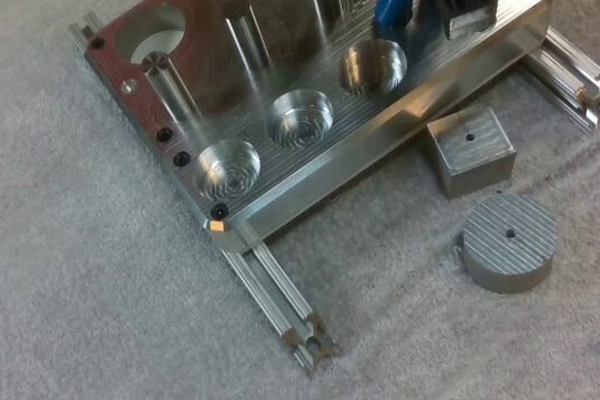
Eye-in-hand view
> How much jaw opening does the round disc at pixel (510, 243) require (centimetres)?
5.0cm or so.
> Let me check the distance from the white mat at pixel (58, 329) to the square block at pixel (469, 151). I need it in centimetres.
Estimated: 28.1cm.
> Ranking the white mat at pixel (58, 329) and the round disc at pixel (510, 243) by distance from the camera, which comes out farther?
Looks like the white mat.
